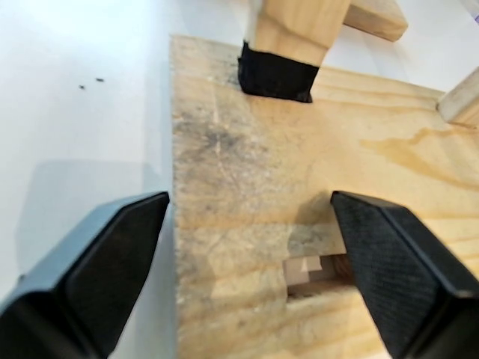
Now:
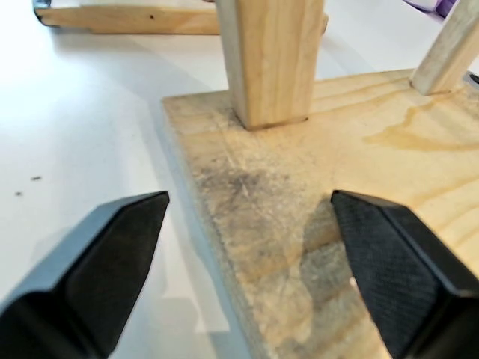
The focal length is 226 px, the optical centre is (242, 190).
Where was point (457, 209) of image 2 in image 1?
hidden
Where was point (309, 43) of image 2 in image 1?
moved
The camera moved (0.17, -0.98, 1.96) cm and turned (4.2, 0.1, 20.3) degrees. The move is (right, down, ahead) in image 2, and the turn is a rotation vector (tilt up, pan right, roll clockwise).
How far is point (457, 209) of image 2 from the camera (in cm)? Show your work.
Match in image 1: hidden, so can't triangulate
Estimated depth ≈ 11.7 cm
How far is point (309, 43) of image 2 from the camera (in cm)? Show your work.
Match in image 1: it moved, so can't triangulate
Estimated depth ≈ 11.2 cm
